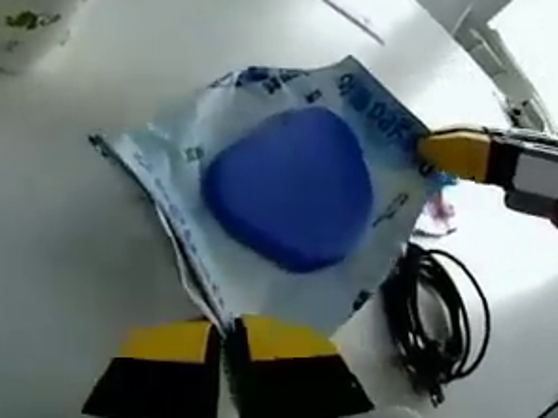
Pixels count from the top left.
Q: Report the depth value at point [348, 201].
A: 21.2 centimeters
Q: Report the depth value at point [40, 243].
A: 12.6 centimeters
Q: Report the depth value at point [148, 322].
A: 14.4 centimeters
Q: Report the depth value at point [76, 197].
A: 14.4 centimeters
Q: Report the depth value at point [504, 78].
A: 233.8 centimeters
Q: Report the depth value at point [369, 63].
A: 45.0 centimeters
Q: From this vantage point, how far off is point [209, 146]?
A: 18.6 centimeters
